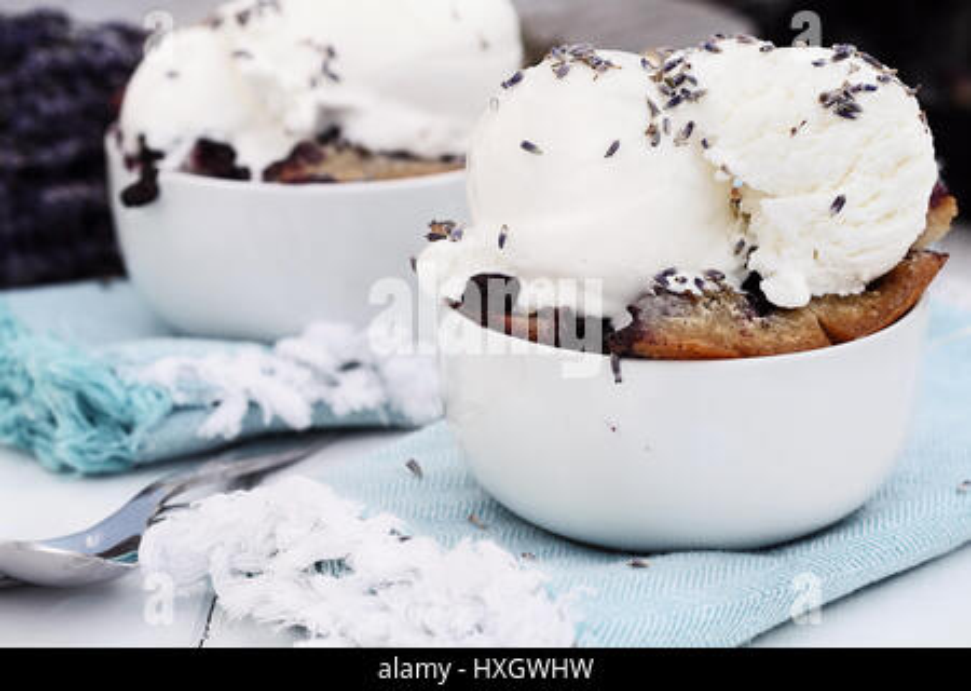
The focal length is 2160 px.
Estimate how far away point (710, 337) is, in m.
0.428
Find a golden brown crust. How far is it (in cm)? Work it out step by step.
Position in the image: (769, 324)
Edge pixels: (609, 342), (937, 273)
Size in pixels = √((937 - 609)² + (342 - 273)²) = 335 px
Actual size ≈ 6.7 cm
Depth = focal length × actual size / size in pixels = 2160 × 6.7 / 335 = 43.2 cm
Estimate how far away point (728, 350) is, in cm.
42.7
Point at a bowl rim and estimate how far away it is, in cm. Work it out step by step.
Position in the image: (717, 363)
Edge pixels: (445, 355), (928, 307)
Size in pixels = √((928 - 445)² + (355 - 307)²) = 485 px
Actual size ≈ 9.7 cm
Depth = focal length × actual size / size in pixels = 2160 × 9.7 / 485 = 43.2 cm
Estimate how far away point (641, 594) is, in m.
0.419
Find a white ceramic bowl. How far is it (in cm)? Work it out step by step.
Position in the image: (682, 435)
Edge pixels: (458, 435), (903, 439)
Size in pixels = √((903 - 458)² + (439 - 435)²) = 445 px
Actual size ≈ 9.0 cm
Depth = focal length × actual size / size in pixels = 2160 × 9.0 / 445 = 43.7 cm
